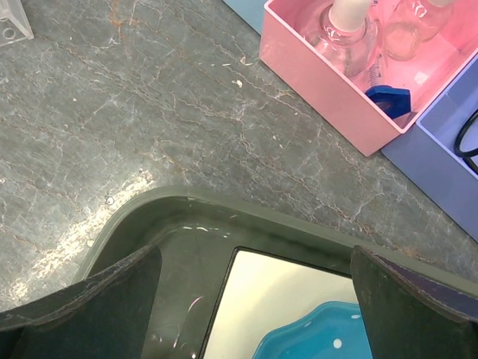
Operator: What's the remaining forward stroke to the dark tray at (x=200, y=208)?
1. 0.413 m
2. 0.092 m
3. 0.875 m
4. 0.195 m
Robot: 2
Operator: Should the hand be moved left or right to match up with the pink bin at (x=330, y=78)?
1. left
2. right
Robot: 2
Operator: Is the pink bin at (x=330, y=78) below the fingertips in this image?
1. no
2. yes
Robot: 1
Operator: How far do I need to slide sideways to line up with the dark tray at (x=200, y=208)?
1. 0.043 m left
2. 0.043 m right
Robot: 1
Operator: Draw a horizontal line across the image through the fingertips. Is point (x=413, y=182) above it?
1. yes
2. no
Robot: 1
